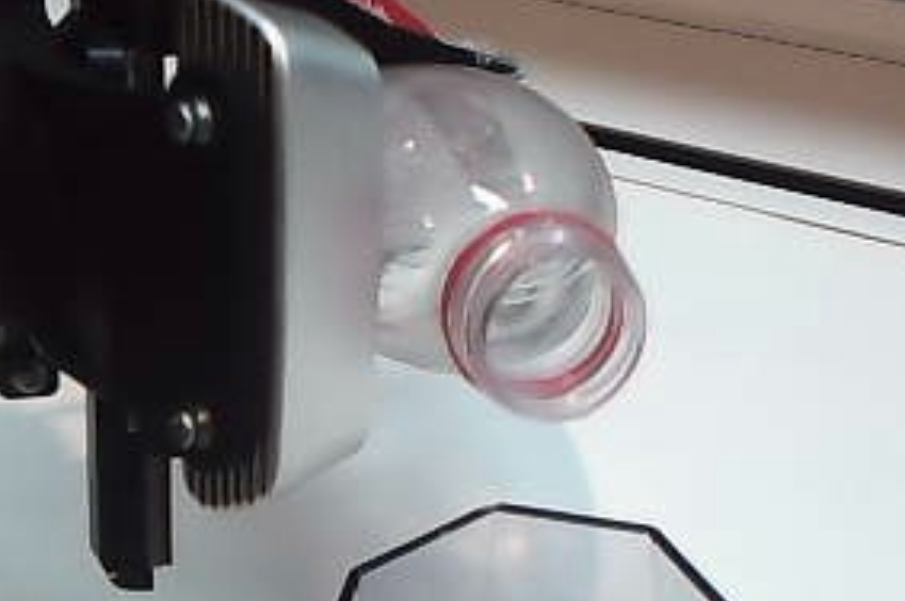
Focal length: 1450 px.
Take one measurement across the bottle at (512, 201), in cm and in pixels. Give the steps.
Actual span ≈ 5.8 cm
Edges: (510, 407), (514, 84)
Span in pixels = sqrt((514 - 510)^2 + (407 - 84)^2) = 323 px
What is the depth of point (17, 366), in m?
0.294
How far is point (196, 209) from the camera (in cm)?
21.6
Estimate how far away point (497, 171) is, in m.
0.242
